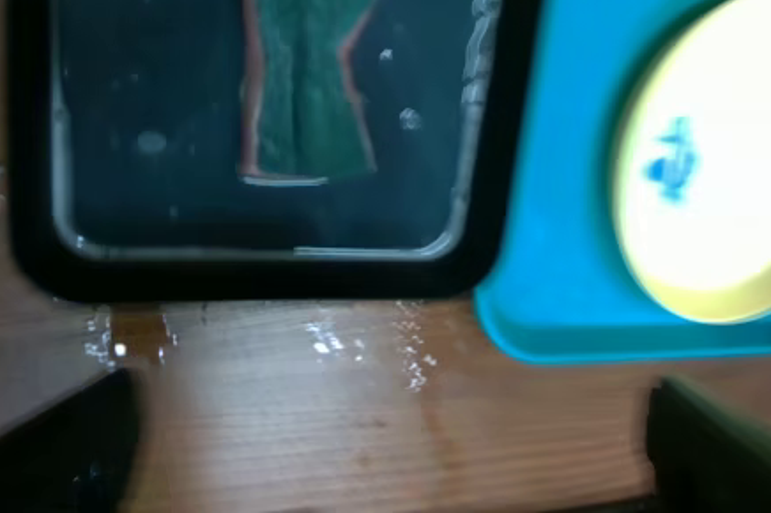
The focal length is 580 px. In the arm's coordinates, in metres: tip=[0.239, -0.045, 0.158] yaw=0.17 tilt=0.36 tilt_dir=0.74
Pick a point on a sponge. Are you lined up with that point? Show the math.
Sponge: at (305, 53)
Going straight down, the gripper lands at: (277, 179)
Offset right in the image ≈ 0.013 m
Offset up in the image ≈ 0.052 m
Image right, in the arm's axes = (cos(yaw), sin(yaw)) = (cos(0.17), sin(0.17)) = (0.986, 0.169)
Image up, in the arm's axes = (-sin(yaw), cos(yaw)) = (-0.169, 0.986)
Move = offset right · image right + offset up · image up = 0.013 · (0.986, 0.169) + 0.052 · (-0.169, 0.986) = (0.004, 0.053) m
Goal = tip + move = (0.239, -0.045) + (0.004, 0.053) = (0.243, 0.008) m
Length of the move = √(0.004² + 0.053²) = 0.053 m
Lined up (within 0.02 m)? 0.053 ≥ 0.02, so no
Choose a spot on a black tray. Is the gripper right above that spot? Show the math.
Black tray: at (29, 142)
Going straight down, the gripper lands at: (277, 179)
Offset right in the image ≈ -0.091 m
Offset up in the image ≈ 0.020 m
Image right, in the arm's axes = (cos(yaw), sin(yaw)) = (cos(0.17), sin(0.17)) = (0.986, 0.169)
Image up, in the arm's axes = (-sin(yaw), cos(yaw)) = (-0.169, 0.986)
Move = offset right · image right + offset up · image up = -0.091 · (0.986, 0.169) + 0.020 · (-0.169, 0.986) = (-0.093, 0.004) m
Goal = tip + move = (0.239, -0.045) + (-0.093, 0.004) = (0.146, -0.041) m
Length of the move = √((-0.093)² + 0.004²) = 0.093 m
Lined up (within 0.02 m)? 0.093 ≥ 0.02, so no
